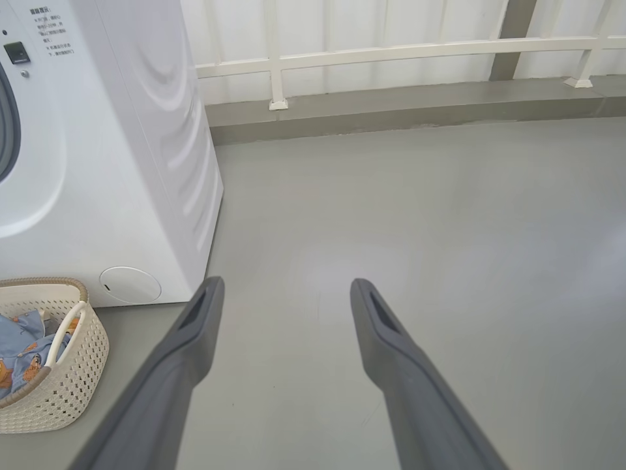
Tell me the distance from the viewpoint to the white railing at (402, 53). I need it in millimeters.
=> 1115 mm
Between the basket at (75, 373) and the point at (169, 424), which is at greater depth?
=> the basket at (75, 373)
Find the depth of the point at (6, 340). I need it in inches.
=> 17.2 in
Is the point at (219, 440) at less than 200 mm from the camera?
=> nope
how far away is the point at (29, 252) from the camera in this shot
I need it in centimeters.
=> 46.6 cm
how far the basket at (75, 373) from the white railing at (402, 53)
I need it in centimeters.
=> 124.9 cm
